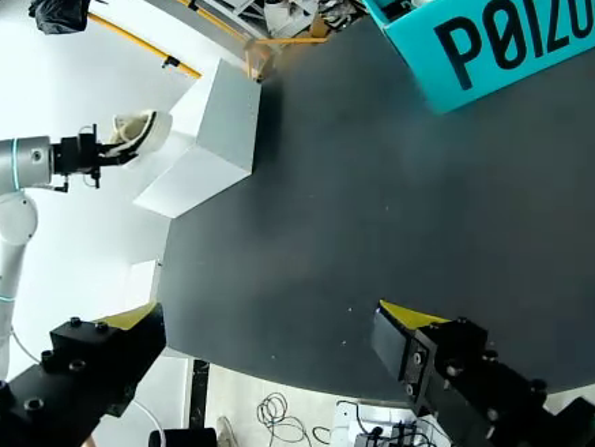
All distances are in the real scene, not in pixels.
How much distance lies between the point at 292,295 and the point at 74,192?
4.976 ft

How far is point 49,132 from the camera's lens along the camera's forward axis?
44.90 inches

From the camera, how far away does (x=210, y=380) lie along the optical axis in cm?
162.6

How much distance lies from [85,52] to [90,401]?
2260 mm

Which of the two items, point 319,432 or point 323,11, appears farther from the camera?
point 323,11

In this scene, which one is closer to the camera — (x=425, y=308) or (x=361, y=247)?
(x=425, y=308)

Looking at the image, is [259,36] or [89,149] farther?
[259,36]

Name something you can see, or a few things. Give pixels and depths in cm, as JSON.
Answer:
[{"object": "shoe", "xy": [135, 135], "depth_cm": 50.7}, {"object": "white box", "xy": [204, 141], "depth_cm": 51.1}]

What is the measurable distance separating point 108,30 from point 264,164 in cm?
209.8

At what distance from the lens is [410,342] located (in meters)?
0.084

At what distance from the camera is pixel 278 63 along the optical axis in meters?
2.113

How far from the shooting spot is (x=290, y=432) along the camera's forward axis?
111.1cm

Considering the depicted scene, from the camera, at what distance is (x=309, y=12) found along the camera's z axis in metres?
1.886

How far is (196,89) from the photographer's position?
2.253ft

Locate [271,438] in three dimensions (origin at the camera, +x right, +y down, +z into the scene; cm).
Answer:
(-10.1, 110.0, 116.2)

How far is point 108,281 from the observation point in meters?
1.333

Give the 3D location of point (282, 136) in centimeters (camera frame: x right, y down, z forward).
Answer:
(-2.9, -17.3, 55.8)
